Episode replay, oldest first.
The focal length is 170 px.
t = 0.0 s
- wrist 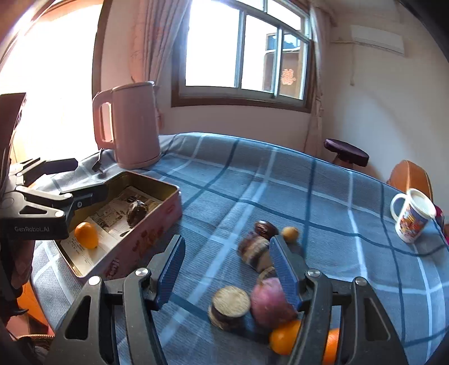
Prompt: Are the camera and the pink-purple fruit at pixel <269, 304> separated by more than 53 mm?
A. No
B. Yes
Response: B

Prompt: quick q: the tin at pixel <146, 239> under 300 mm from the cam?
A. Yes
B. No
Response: A

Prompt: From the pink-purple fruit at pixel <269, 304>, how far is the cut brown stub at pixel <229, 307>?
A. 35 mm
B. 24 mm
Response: A

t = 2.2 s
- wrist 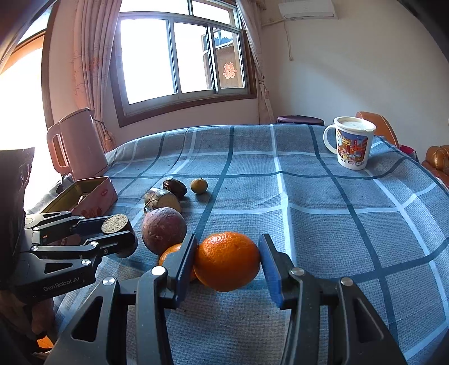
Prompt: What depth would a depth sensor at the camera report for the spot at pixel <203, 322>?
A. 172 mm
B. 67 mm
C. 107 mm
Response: C

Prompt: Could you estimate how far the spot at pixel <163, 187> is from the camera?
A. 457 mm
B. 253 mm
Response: B

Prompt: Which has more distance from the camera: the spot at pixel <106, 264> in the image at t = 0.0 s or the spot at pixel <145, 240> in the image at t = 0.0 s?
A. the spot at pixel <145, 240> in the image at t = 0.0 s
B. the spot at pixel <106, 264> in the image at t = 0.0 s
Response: A

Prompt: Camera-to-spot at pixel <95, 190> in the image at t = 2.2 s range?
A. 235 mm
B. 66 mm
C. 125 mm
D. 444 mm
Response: A

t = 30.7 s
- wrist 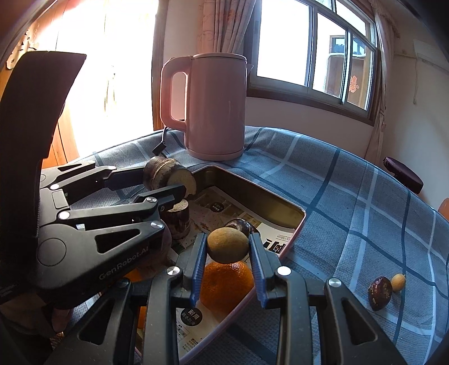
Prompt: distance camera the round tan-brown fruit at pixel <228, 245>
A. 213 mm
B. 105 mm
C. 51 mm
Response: B

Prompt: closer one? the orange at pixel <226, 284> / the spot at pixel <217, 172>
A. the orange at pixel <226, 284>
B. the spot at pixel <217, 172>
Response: A

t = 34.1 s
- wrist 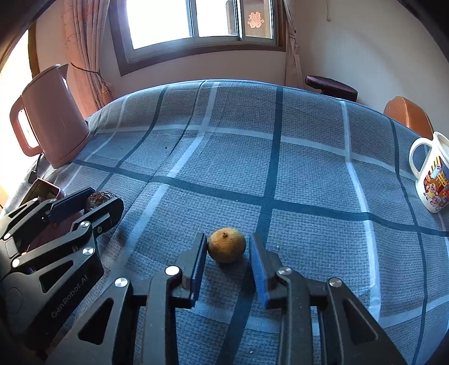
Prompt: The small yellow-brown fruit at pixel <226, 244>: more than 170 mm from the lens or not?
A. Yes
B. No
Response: B

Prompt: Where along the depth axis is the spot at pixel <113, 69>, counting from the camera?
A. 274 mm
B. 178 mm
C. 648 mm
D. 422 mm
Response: C

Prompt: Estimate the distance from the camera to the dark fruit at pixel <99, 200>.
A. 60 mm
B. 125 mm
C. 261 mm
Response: B

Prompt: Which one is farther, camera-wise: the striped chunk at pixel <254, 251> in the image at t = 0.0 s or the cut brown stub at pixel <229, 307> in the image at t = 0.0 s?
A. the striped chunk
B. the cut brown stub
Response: A

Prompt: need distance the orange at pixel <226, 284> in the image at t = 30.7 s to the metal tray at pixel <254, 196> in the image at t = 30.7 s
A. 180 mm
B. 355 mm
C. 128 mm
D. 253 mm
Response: C

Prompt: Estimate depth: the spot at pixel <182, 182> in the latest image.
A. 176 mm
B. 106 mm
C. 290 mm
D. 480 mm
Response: A

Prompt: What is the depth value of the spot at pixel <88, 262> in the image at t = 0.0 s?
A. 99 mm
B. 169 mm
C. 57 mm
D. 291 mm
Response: B

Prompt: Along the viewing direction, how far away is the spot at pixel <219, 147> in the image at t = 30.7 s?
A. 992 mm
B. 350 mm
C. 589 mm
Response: B

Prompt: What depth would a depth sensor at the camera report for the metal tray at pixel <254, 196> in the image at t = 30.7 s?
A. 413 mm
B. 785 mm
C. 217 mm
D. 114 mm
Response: C

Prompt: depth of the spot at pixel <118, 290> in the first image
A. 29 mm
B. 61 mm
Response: B

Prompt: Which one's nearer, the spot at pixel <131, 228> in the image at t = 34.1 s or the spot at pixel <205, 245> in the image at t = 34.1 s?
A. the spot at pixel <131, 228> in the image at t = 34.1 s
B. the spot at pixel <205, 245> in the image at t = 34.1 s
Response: B

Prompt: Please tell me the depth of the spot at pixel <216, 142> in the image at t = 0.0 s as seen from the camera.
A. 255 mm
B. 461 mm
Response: B

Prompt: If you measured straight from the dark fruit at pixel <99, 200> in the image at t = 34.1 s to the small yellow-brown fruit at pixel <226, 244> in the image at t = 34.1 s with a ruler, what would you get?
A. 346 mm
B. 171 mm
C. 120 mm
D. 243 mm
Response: C

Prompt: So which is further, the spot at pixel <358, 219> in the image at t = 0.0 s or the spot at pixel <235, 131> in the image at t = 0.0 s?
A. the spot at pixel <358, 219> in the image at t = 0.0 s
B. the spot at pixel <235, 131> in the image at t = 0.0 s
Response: B

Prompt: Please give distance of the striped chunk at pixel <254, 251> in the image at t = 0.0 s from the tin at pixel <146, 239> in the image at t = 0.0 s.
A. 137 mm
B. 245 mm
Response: A

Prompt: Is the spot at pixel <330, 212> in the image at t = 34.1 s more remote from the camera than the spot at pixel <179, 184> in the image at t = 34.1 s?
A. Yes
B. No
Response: B

